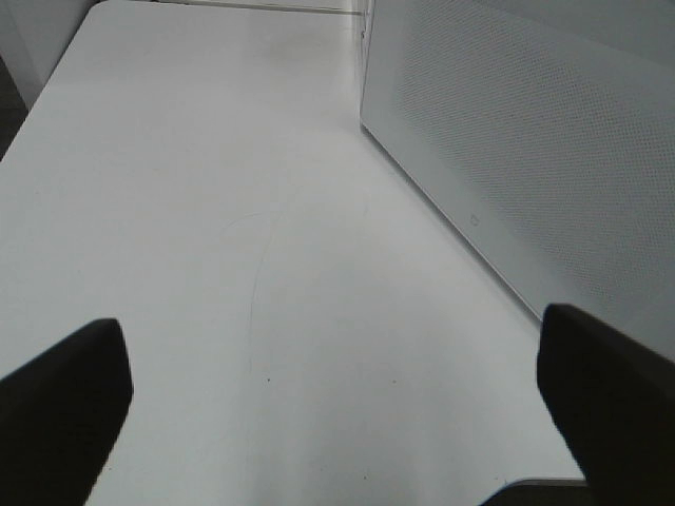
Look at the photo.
Operator: Which is more close to camera, the white perforated panel at (526, 159) or pixel (62, 75)?
Robot: The white perforated panel at (526, 159), it seems.
Operator: Find the distance between pixel (91, 255) and the camera. Use cm.
Robot: About 42.6 cm from the camera.
Operator: Tell me the distance from the camera to pixel (643, 382). Use cm.
Robot: Estimated at 8.6 cm.
Operator: Camera distance of pixel (76, 124), in cm?
Robot: Roughly 52.5 cm.
Operator: How far from the camera would you say pixel (145, 69) is, in cm?
Robot: Its depth is about 59.3 cm.
Operator: What's the spatial distance between pixel (91, 255) and the white perforated panel at (526, 159), in cm?
Robot: That's roughly 34.2 cm.
Operator: How far away from the viewer does pixel (460, 362) sit, in cm?
Robot: Around 38.6 cm.
Operator: Can you tell how far pixel (439, 424) is from the camera, in cm?
Robot: About 35.6 cm.
